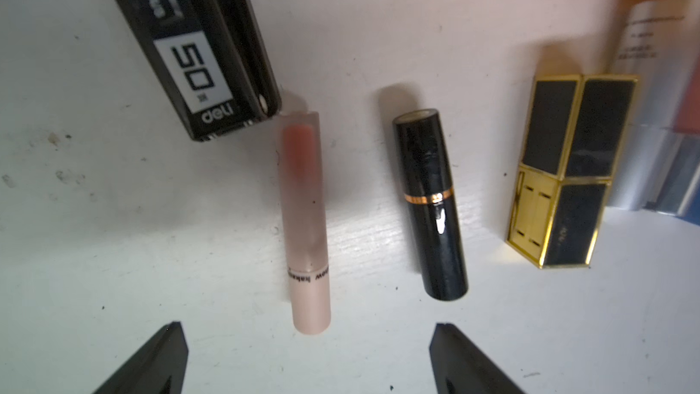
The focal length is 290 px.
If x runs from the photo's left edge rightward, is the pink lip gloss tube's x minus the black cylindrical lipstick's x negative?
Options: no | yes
yes

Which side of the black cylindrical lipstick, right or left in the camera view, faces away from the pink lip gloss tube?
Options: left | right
right

